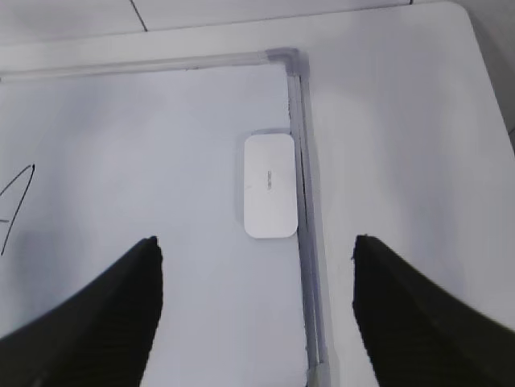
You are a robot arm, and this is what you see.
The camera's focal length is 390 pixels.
Operator: How broad is the eraser @ column 270, row 197?
Robot: roughly 63mm
Operator: Quick question, how long is the eraser @ column 270, row 197?
Robot: roughly 133mm
Operator: How far does the camera sit from the eraser @ column 270, row 197?
Robot: roughly 472mm
